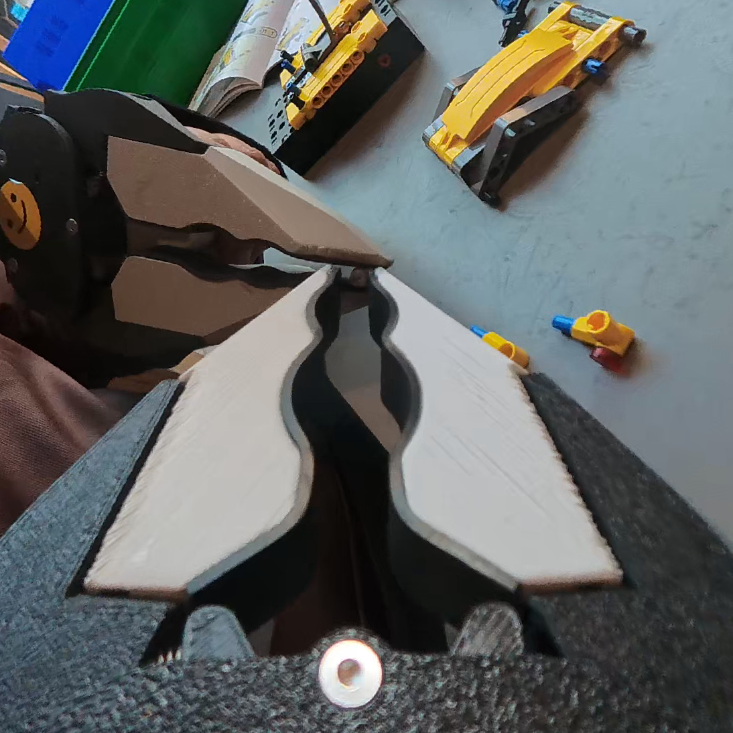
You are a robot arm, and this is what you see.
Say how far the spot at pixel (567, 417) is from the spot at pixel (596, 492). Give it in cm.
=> 1.5
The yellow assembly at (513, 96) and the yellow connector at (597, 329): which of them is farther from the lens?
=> yellow assembly
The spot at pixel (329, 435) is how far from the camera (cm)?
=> 36.2
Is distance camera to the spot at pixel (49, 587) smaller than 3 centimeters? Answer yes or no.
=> no
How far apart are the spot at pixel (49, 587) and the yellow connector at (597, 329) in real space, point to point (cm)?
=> 13.3
